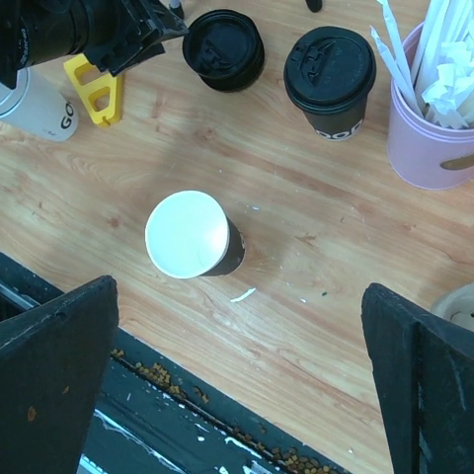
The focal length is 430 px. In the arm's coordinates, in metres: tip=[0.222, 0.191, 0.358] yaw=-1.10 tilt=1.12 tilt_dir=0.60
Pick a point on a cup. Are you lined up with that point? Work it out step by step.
Cup: at (191, 234)
Where the gripper would land if it went straight down: (333, 316)
Offset right in the image ≈ -0.127 m
Offset up in the image ≈ 0.079 m
Image right, in the arm's axes = (cos(yaw), sin(yaw)) = (cos(-1.10), sin(-1.10)) = (0.454, -0.891)
Image up, in the arm's axes = (-sin(yaw), cos(yaw)) = (0.891, 0.454)
Move = offset right · image right + offset up · image up = -0.127 · (0.454, -0.891) + 0.079 · (0.891, 0.454) = (0.013, 0.149) m
Goal = tip + move = (0.222, 0.191) + (0.013, 0.149) = (0.235, 0.340) m
Distance to move = √(0.013² + 0.149²) = 0.150 m
Lined up (within 0.02 m)? 0.150 ≥ 0.02, so no
